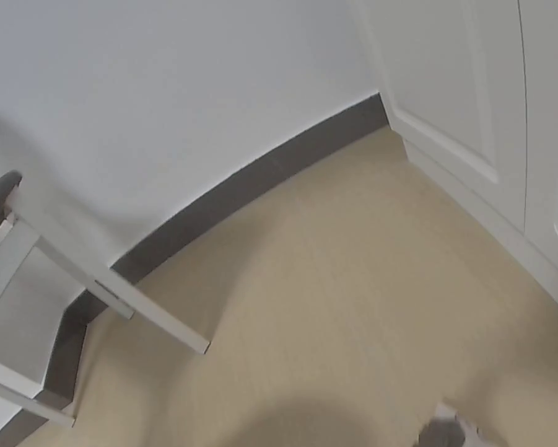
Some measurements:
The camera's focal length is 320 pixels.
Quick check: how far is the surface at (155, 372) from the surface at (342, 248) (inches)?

18.5 inches.

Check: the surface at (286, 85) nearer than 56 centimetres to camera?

No.

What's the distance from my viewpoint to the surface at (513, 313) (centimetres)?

33.6 centimetres.

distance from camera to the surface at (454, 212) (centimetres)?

52.1 centimetres.

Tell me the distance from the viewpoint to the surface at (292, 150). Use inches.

34.0 inches.

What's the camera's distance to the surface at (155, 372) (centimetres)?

63.7 centimetres.

